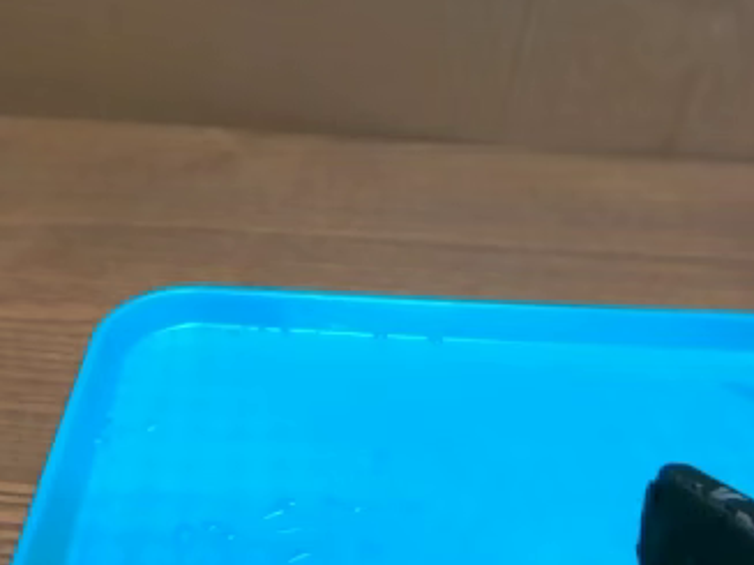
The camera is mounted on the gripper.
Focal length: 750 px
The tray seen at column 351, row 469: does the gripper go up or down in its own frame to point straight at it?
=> down
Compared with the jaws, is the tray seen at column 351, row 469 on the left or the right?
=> right
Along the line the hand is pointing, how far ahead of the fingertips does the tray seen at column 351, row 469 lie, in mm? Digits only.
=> 162
